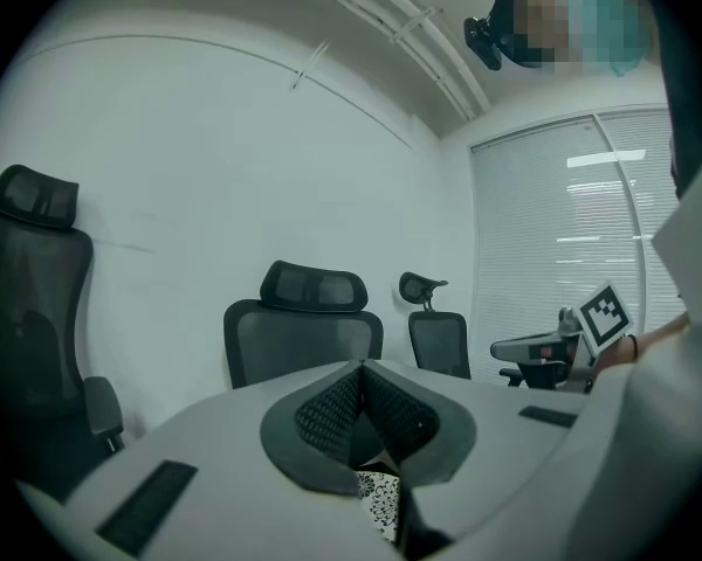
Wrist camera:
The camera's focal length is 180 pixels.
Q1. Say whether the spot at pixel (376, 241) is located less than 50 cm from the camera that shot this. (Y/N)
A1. N

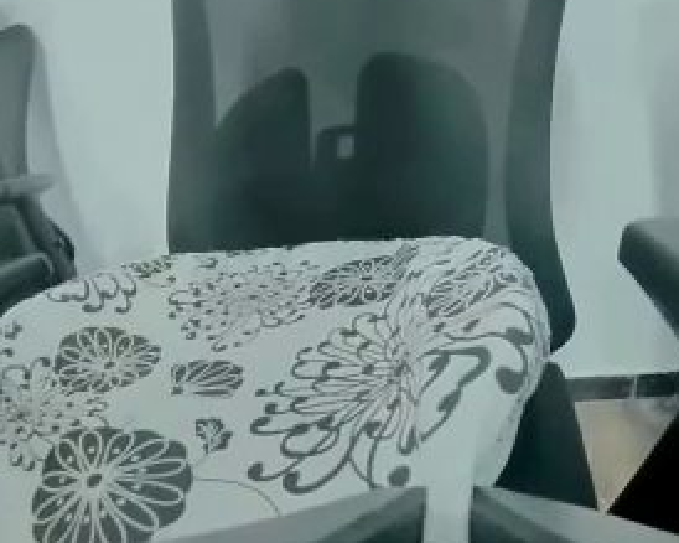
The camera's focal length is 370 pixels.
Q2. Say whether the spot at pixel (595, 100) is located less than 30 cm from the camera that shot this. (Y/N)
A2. N

